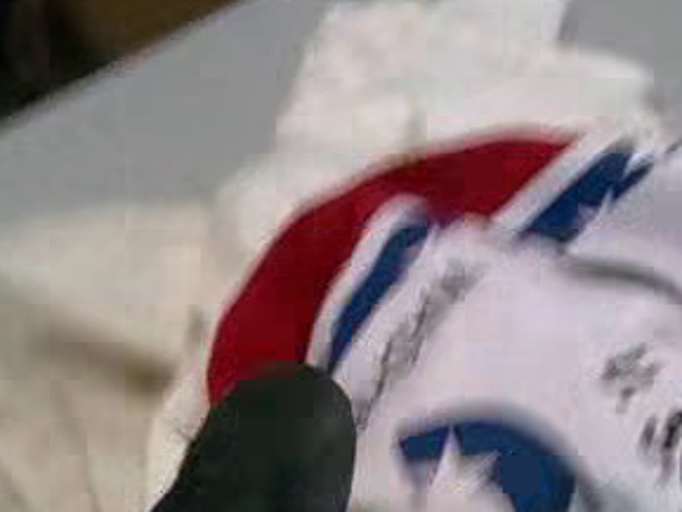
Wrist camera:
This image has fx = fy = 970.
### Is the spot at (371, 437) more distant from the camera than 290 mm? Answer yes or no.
no

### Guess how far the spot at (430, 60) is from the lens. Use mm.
That's 424 mm.

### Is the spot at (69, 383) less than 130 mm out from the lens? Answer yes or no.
no

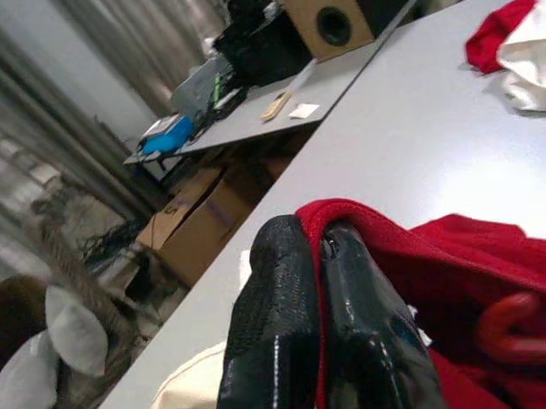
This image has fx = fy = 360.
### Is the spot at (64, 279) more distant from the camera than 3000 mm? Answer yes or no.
no

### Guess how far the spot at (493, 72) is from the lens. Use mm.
That's 517 mm.

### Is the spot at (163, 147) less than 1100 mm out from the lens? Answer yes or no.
no

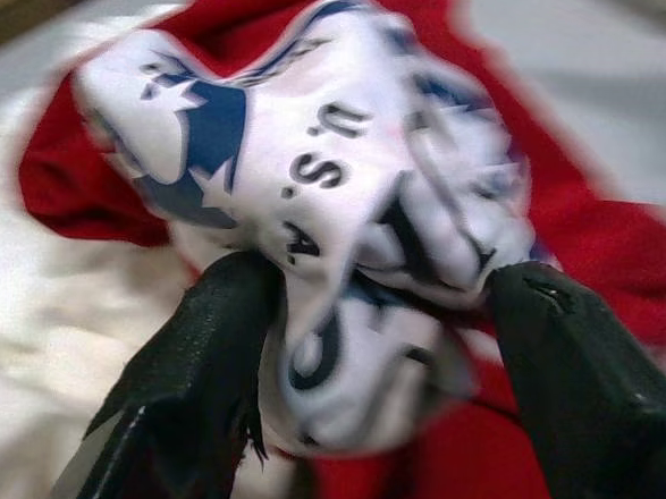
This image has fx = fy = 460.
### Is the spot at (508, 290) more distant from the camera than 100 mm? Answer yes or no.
no

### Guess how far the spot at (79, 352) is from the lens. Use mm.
That's 161 mm.

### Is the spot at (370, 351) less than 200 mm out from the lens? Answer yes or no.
yes

